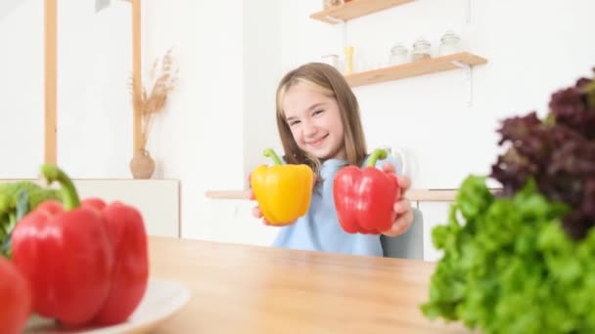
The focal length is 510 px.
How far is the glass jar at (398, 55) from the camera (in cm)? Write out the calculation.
Edges: (399, 43), (399, 64)
Actual size ≈ 10.4 cm
Size in the image = 64 - 43 = 21 px
Distance = focal length × actual size / size in the image = 510 × 10.4 / 21 = 252.6 cm
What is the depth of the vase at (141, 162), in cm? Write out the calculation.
Edges: (142, 149), (142, 179)
Actual size ≈ 19.8 cm
Size in the image = 179 - 149 = 30 px
Distance = focal length × actual size / size in the image = 510 × 19.8 / 30 = 336.6 cm
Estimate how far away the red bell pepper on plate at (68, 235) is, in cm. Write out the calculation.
Edges: (62, 169), (62, 322)
Actual size ≈ 11.2 cm
Size in the image = 322 - 169 = 153 px
Distance = focal length × actual size / size in the image = 510 × 11.2 / 153 = 37.3 cm
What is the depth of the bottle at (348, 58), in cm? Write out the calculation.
Edges: (349, 46), (349, 74)
Actual size ≈ 15.3 cm
Size in the image = 74 - 46 = 28 px
Distance = focal length × actual size / size in the image = 510 × 15.3 / 28 = 278.7 cm
